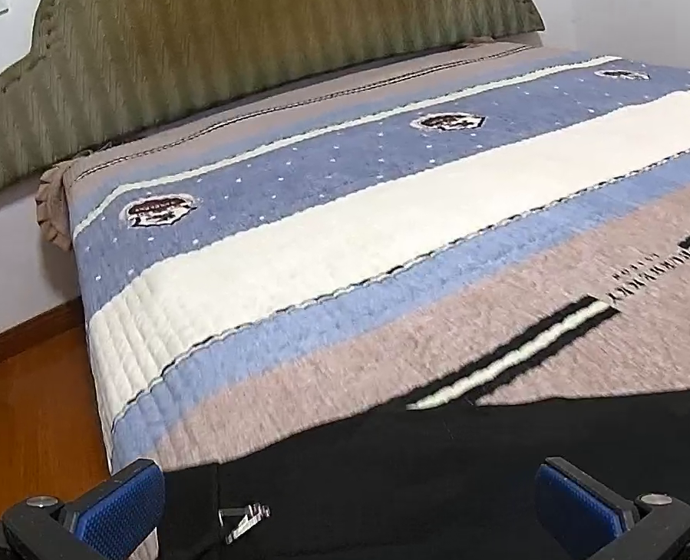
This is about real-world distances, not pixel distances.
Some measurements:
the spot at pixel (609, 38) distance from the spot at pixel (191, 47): 1.7 m
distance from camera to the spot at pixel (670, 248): 0.5 m
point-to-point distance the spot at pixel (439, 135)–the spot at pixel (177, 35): 1.0 m
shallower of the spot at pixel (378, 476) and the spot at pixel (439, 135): the spot at pixel (378, 476)
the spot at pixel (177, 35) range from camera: 1.5 m
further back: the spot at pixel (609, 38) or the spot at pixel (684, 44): the spot at pixel (609, 38)
